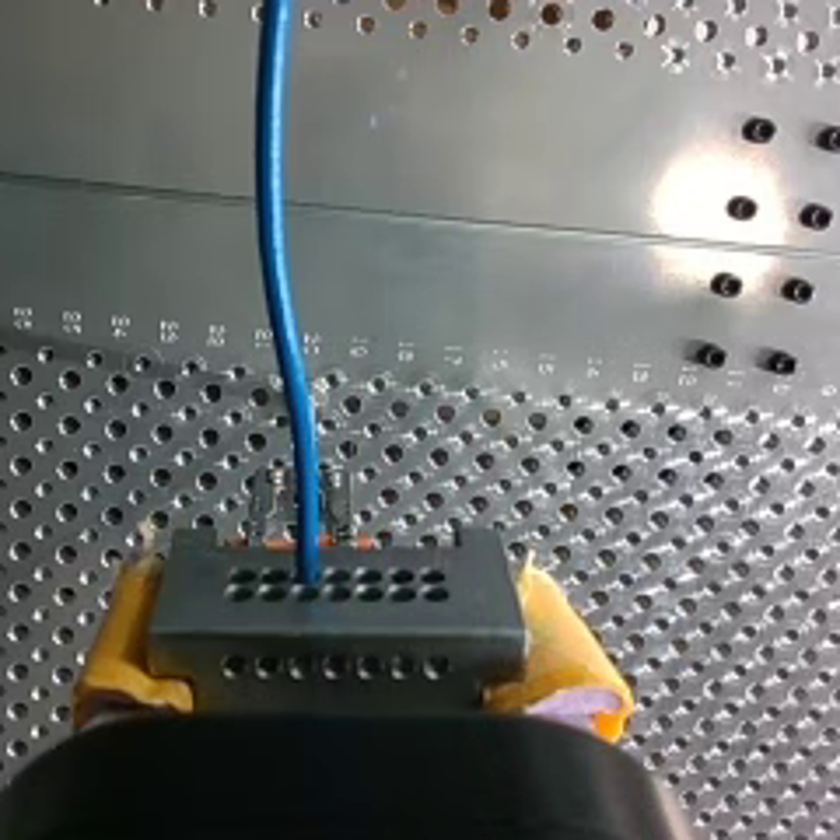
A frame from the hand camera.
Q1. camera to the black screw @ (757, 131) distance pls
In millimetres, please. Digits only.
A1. 414

